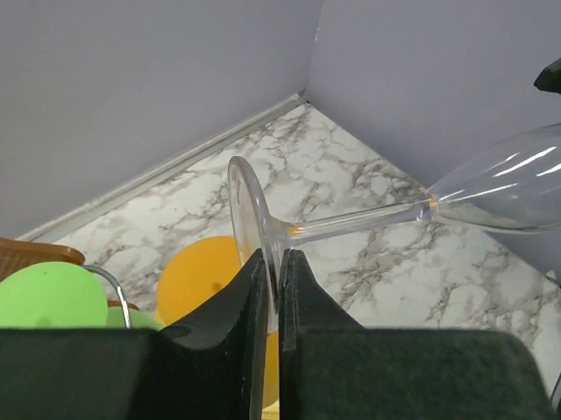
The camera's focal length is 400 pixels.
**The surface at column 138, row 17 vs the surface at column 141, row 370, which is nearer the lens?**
The surface at column 141, row 370

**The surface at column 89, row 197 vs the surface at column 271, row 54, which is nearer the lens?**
The surface at column 89, row 197

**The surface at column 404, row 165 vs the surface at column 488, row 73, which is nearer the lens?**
The surface at column 488, row 73

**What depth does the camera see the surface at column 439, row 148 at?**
79.7cm

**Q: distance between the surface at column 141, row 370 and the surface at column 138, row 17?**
60.7cm

